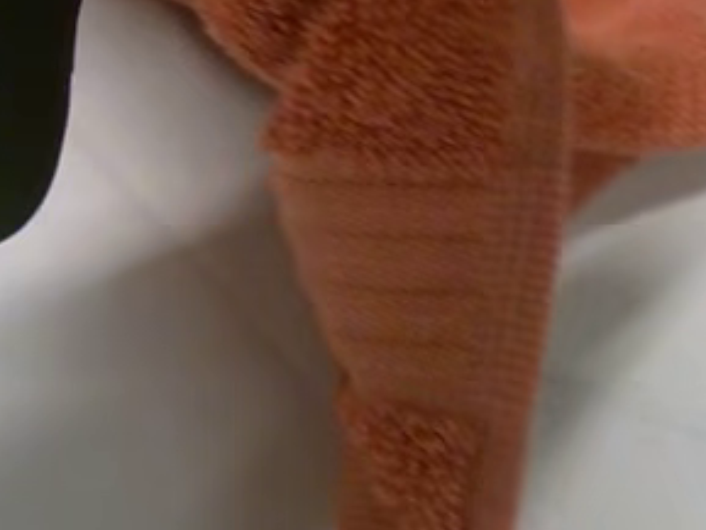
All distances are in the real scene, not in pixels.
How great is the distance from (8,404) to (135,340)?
2.1 centimetres

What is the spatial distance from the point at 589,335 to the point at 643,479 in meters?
0.034

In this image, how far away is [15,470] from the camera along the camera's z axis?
14.3 cm

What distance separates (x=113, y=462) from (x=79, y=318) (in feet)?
0.080

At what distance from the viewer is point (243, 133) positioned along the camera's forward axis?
19.4 cm

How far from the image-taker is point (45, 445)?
0.480 ft

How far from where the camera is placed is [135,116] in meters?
0.187

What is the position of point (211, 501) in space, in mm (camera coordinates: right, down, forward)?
(-20, 35, 150)

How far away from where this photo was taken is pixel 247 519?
151 mm

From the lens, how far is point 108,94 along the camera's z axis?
189 mm

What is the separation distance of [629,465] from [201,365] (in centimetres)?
8.8

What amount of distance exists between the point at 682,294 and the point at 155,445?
0.137 metres

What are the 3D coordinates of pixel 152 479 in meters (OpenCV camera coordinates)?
(-0.029, 0.031, 0.149)

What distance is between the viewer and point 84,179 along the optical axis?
0.175m

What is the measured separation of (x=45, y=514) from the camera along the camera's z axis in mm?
141

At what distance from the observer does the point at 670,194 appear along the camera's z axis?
0.256 metres

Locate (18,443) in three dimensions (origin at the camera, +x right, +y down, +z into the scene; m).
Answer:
(-0.047, 0.025, 0.145)

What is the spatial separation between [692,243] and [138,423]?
0.512 feet
